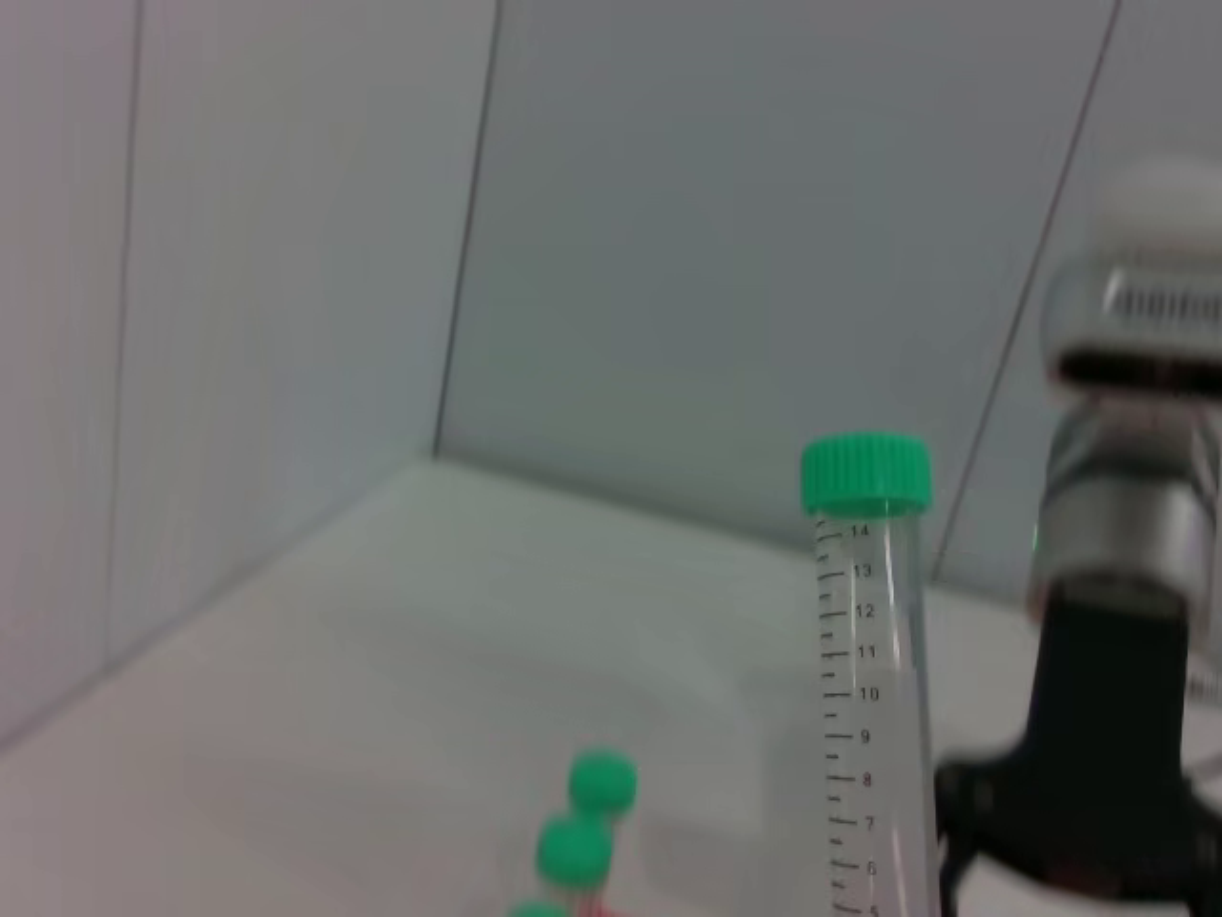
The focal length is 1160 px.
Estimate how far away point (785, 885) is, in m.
0.498
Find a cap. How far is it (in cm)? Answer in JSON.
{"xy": [600, 774], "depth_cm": 34.9}
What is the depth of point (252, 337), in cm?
58.1
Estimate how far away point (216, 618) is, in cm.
60.7
